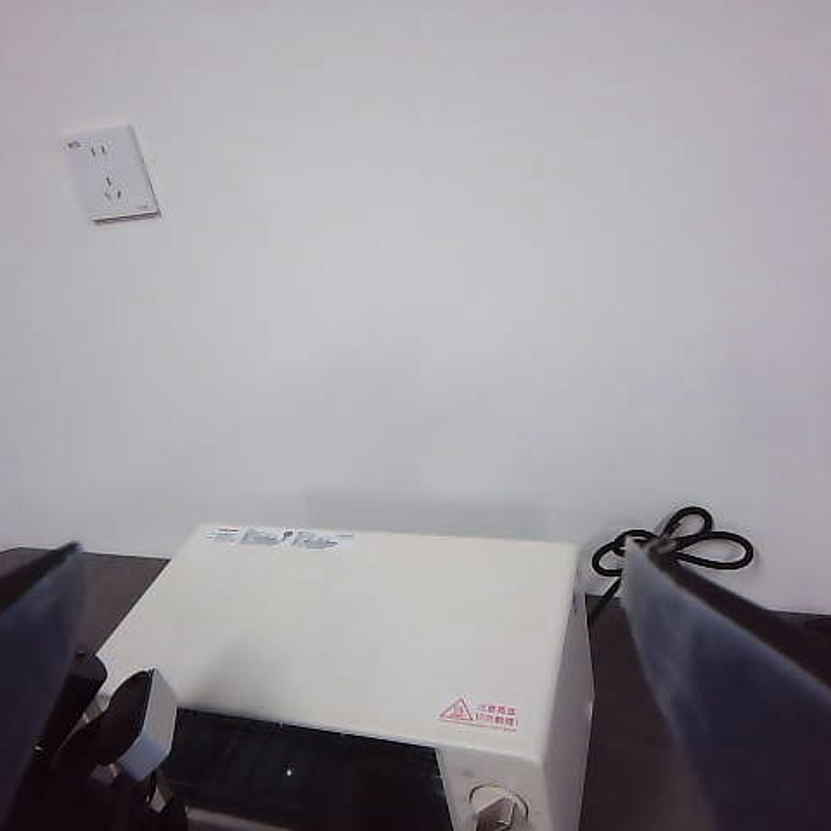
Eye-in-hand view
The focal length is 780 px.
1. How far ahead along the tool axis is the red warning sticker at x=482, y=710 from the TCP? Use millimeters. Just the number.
278
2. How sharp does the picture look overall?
Somewhat soft and grainy
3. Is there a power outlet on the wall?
Yes, on the left.
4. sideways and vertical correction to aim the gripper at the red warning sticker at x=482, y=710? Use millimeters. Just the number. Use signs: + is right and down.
[75, 282]
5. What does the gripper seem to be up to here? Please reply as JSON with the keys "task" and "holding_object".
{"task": "positioned near a white toaster-oven-like appliance, perhaps to operate it", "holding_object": false}
